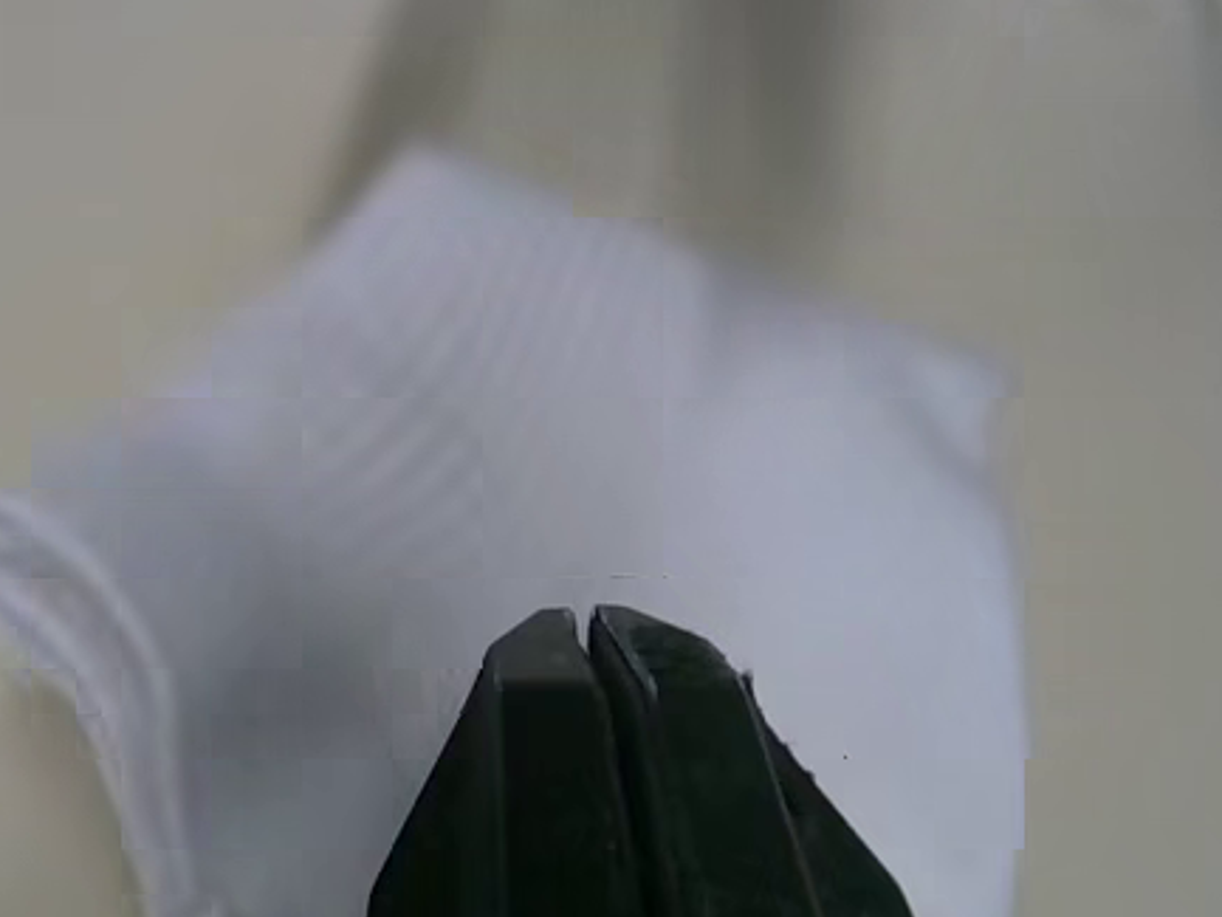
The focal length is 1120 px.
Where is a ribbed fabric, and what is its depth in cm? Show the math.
Location: (503, 407)
Edge pixels: (9, 644), (1005, 555)
Apparent size = √((1005 - 9)² + (644 - 555)²) = 1000 px
Actual size ≈ 11.4 cm
Depth = focal length · actual size / apparent size = 1120 · 11.4 / 1000 = 12.8 cm
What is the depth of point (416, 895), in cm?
6.4
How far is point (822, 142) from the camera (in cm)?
16.7
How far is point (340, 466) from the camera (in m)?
0.12
